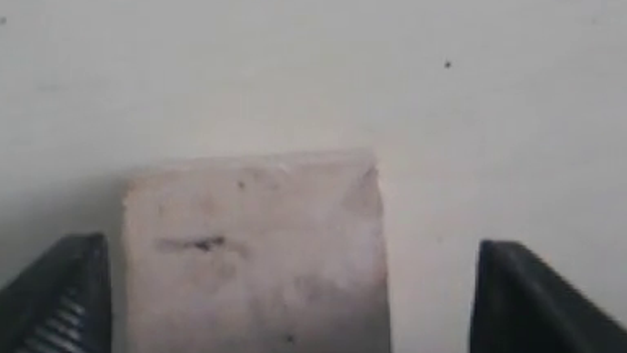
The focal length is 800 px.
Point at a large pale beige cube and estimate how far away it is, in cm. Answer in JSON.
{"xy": [258, 332], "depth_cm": 11.7}
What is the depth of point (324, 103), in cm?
15.6
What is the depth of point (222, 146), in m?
0.16
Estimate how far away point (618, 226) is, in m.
0.15
